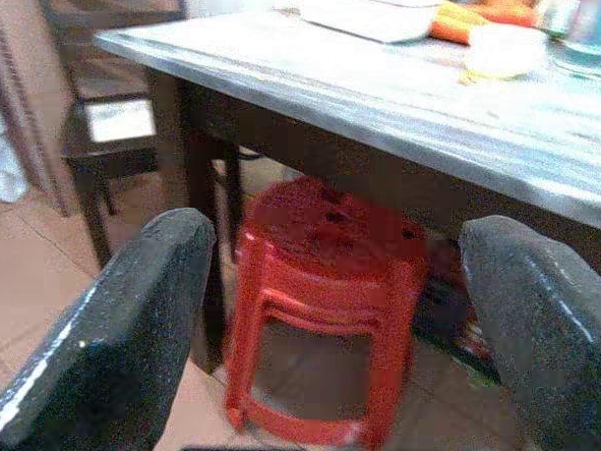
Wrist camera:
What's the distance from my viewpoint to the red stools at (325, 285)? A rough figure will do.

around 570 millimetres

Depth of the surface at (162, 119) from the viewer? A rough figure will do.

around 566 millimetres

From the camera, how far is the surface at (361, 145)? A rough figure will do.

around 386 millimetres

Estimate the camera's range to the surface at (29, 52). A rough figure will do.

around 1048 millimetres

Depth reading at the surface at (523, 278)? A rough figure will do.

around 75 millimetres

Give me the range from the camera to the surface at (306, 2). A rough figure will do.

around 632 millimetres

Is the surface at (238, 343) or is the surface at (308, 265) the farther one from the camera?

the surface at (238, 343)

